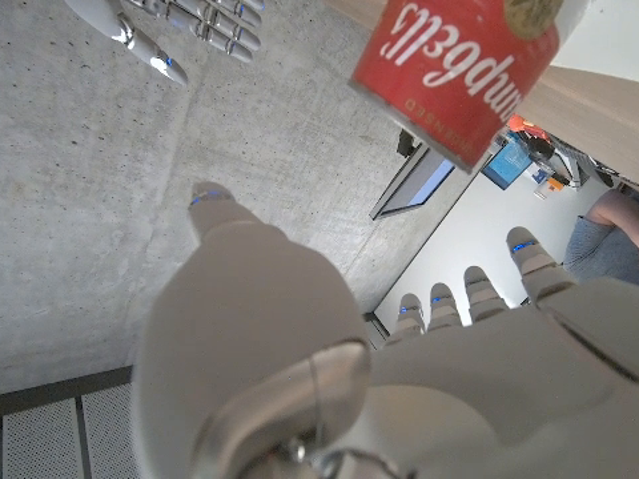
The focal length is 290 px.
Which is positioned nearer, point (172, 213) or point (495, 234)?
point (172, 213)

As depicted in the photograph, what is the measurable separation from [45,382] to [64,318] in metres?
0.342

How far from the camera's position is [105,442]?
125.1 cm

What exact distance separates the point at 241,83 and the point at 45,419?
1351 mm

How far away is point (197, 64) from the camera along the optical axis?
34.50 inches

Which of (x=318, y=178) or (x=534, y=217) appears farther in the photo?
(x=534, y=217)

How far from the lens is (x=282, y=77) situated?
101.0 centimetres

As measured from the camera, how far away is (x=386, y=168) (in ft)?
5.138

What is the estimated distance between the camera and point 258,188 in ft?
4.036

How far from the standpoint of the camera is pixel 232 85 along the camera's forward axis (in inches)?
37.40

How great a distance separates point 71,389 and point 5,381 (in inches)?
7.80

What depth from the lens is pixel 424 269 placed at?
241.8 centimetres

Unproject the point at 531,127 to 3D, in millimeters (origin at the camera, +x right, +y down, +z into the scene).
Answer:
(731, -355, 944)

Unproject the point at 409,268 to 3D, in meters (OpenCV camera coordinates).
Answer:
(0.808, 0.237, 2.532)

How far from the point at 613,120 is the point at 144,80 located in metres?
0.968

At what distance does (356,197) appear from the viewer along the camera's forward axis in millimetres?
1592

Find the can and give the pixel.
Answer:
(462, 69)
